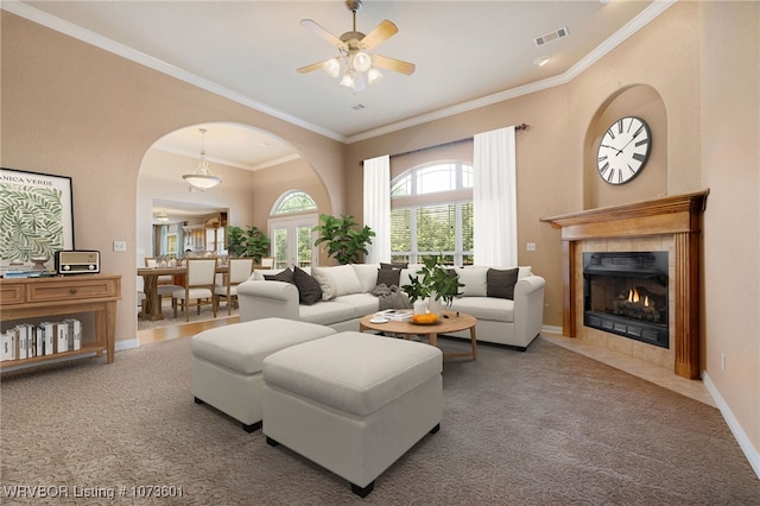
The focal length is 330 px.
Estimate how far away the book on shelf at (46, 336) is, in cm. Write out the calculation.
Opposite edges: (46, 321), (49, 354)
Actual size ~ 29.2 cm
Size in the image = sqrt((49 - 46)**2 + (354 - 321)**2) = 33 px
Depth = focal length * actual size / size in the image = 330 * 29.2 / 33 = 292.0 cm
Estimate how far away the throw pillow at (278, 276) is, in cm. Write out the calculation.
Opposite edges: (263, 275), (293, 279)
Actual size ~ 35.8 cm
Size in the image = sqrt((293 - 263)**2 + (279 - 275)**2) = 30 px
Depth = focal length * actual size / size in the image = 330 * 35.8 / 30 = 393.8 cm
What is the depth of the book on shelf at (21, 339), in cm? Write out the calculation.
Opposite edges: (21, 324), (21, 359)
Actual size ~ 29.5 cm
Size in the image = 359 - 324 = 35 px
Depth = focal length * actual size / size in the image = 330 * 29.5 / 35 = 278.1 cm
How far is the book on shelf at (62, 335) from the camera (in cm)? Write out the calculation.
Opposite edges: (62, 322), (62, 352)
Actual size ~ 27.5 cm
Size in the image = 352 - 322 = 30 px
Depth = focal length * actual size / size in the image = 330 * 27.5 / 30 = 302.5 cm
